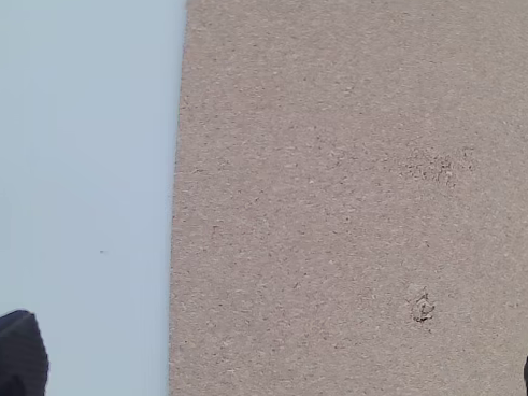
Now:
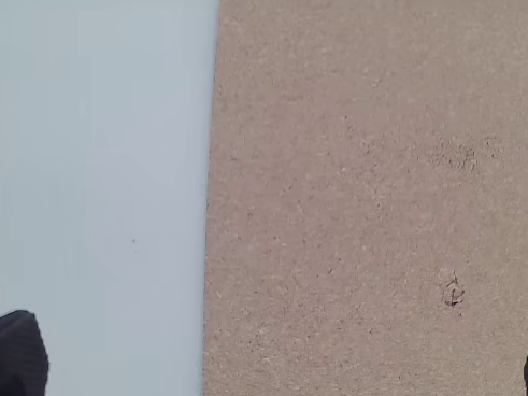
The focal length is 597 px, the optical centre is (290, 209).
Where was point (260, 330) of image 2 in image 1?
[225, 343]
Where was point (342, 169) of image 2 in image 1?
[310, 181]
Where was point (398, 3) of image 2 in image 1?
[375, 5]
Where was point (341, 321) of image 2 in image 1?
[306, 335]
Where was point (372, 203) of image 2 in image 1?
[340, 217]
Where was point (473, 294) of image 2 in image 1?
[444, 310]
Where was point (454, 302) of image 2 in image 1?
[423, 318]
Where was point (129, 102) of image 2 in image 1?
[98, 112]
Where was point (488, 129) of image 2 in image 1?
[466, 138]
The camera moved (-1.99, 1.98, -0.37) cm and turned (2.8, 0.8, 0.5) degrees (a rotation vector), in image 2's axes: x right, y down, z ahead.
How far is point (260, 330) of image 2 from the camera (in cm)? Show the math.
Same point in image 1: (225, 343)
Lens distortion: small
Without the rotation = (225, 343) rotated by (-2.8, -0.8, -0.5) degrees = (217, 375)
Parallax in y = 375 - 330 = 45 px
Pixels from centre = 375 - 209 = 166 px
Depth = (focal length · move down - pixels from centre · move ahead) / parallax = (597 · 1.98 - 166 · (-0.37)) / 45 = (1182.06 - (-61.42)) / 45 = 1243.48 / 45 = 27.6 cm
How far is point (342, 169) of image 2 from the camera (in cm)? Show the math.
Same point in image 1: (310, 181)
Lens distortion: small
Without the rotation = (310, 181) rotated by (-2.8, -0.8, -0.5) degrees = (302, 210)
Parallax in y = 210 - 169 = 41 px
Pixels from centre = 210 - 209 = 1 px
Depth = (focal length · move down - pixels from centre · move ahead) / parallax = (597 · 1.98 - 1 · (-0.37)) / 41 = (1182.06 - (-0.37)) / 41 = 1182.43 / 41 = 28.8 cm
